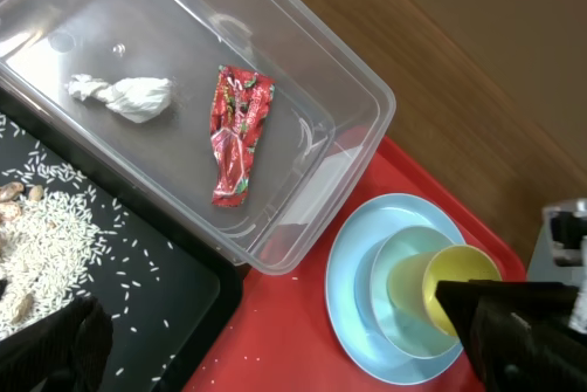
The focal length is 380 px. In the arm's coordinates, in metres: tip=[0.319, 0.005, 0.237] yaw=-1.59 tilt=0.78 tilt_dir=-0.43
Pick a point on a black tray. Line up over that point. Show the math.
Black tray: pixel (193, 297)
Where the gripper would land: (180, 287)
Gap right in the picture ≈ 0.012 m
Gap up in the picture ≈ -0.009 m
Picture right, in the arm's axes = (cos(yaw), sin(yaw)) = (cos(-1.59), sin(-1.59)) = (-0.019, -1.000)
Picture up, in the arm's axes = (-sin(yaw), cos(yaw)) = (1.000, -0.019)
Move = gap right × picture right + gap up × picture up = 0.012 × (-0.019, -1.000) + (-0.009) × (1.000, -0.019) = (-0.009, -0.012) m
New position = tip + move = (0.319, 0.005) + (-0.009, -0.012) = (0.310, -0.007) m
Distance to move = √((-0.009)² + (-0.012)²) = 0.015 m
Lined up to begin with (within 0.02 m)? 0.015 < 0.02, so yes
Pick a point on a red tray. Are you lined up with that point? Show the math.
Red tray: pixel (276, 351)
Where the gripper would land: (180, 287)
Gap right in the picture ≈ 0.088 m
Gap up in the picture ≈ -0.054 m
Picture right, in the arm's axes = (cos(yaw), sin(yaw)) = (cos(-1.59), sin(-1.59)) = (-0.019, -1.000)
Picture up, in the arm's axes = (-sin(yaw), cos(yaw)) = (1.000, -0.019)
Move = gap right × picture right + gap up × picture up = 0.088 × (-0.019, -1.000) + (-0.054) × (1.000, -0.019) = (-0.056, -0.087) m
New position = tip + move = (0.319, 0.005) + (-0.056, -0.087) = (0.263, -0.082) m
Distance to move = √((-0.056)² + (-0.087)²) = 0.103 m
Lined up (within 0.02 m)? 0.103 ≥ 0.02, so no
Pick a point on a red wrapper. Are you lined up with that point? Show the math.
Red wrapper: pixel (242, 97)
Where the gripper would land: (180, 287)
Gap right in the picture ≈ 0.043 m
Gap up in the picture ≈ 0.175 m
Picture right, in the arm's axes = (cos(yaw), sin(yaw)) = (cos(-1.59), sin(-1.59)) = (-0.019, -1.000)
Picture up, in the arm's axes = (-sin(yaw), cos(yaw)) = (1.000, -0.019)
Move = gap right × picture right + gap up × picture up = 0.043 × (-0.019, -1.000) + 0.175 × (1.000, -0.019) = (0.174, -0.046) m
New position = tip + move = (0.319, 0.005) + (0.174, -0.046) = (0.493, -0.041) m
Distance to move = √(0.174² + (-0.046)²) = 0.180 m
Lined up (within 0.02 m)? 0.180 ≥ 0.02, so no
